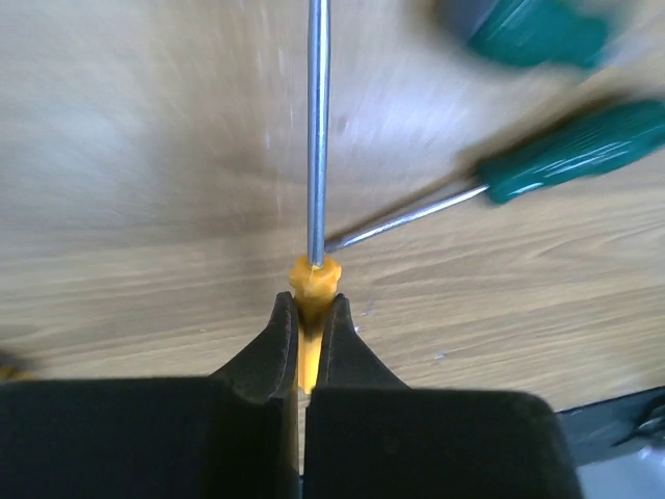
which is nearer, the spot at (403,76) or the spot at (41,364)
Tell me briefly. The spot at (403,76) is in front.
Tell which is farther away: the spot at (295,54) or the spot at (619,161). Tell me briefly. My answer is the spot at (619,161).
In three-dimensional space, how far apart are the spot at (41,364) and the spot at (415,46) (centimeters)? Roughly is fine. Tell me briefly. Best guess: 20 centimetres.
The spot at (601,206) is how far from the spot at (619,161) (centimeters)? Roughly is fine. Tell me briefly. It comes to 6 centimetres.
Distance, the spot at (167,194) to the spot at (295,54) (centimeters)? Roughly is fine. Tell me briefly. approx 7 centimetres
